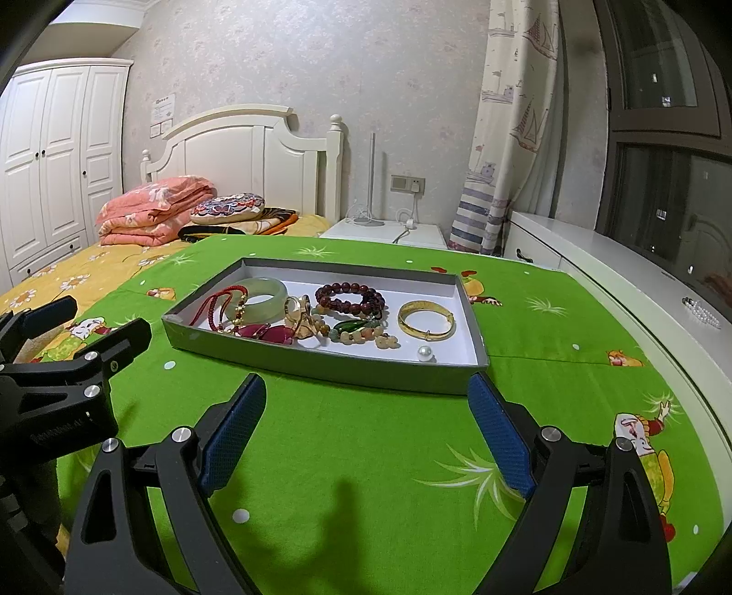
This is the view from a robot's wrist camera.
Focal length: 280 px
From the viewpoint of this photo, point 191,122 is 1.252 m away.
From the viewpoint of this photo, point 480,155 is 0.979 m away.
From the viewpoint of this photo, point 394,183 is 1.360 m away.
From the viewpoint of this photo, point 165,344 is 0.234 m away.
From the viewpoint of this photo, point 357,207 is 1.441 m away.
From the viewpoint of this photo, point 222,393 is 0.193 m away.
